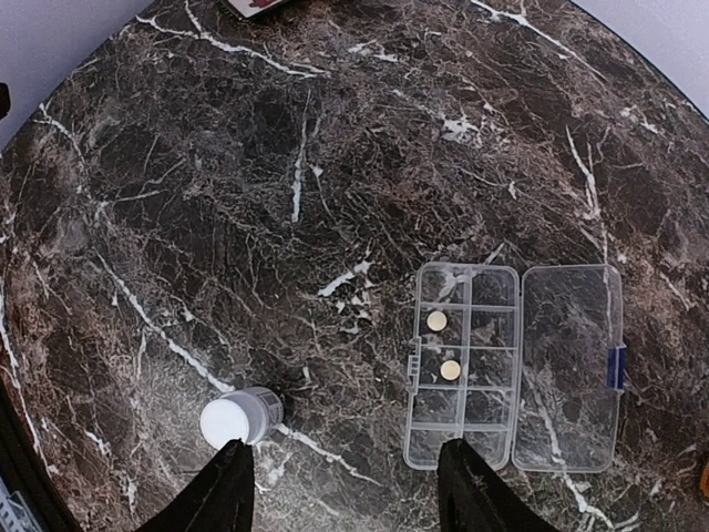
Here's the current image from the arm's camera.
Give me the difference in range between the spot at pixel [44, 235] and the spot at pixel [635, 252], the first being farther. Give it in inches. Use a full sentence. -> The camera's distance to the spot at pixel [44, 235] is greater than its distance to the spot at pixel [635, 252] by 2.2 inches.
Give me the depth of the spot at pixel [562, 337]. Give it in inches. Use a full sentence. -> Along the camera's viewing axis, the spot at pixel [562, 337] is 8.9 inches out.
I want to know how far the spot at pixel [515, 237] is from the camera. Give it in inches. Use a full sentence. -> The spot at pixel [515, 237] lies at roughly 9.6 inches from the camera.
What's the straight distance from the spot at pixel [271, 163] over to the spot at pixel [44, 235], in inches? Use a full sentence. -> The Euclidean distance from the spot at pixel [271, 163] to the spot at pixel [44, 235] measures 9.4 inches.
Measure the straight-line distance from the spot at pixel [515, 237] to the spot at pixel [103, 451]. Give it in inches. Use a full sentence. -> The 3D distance between the spot at pixel [515, 237] and the spot at pixel [103, 451] comes to 13.8 inches.
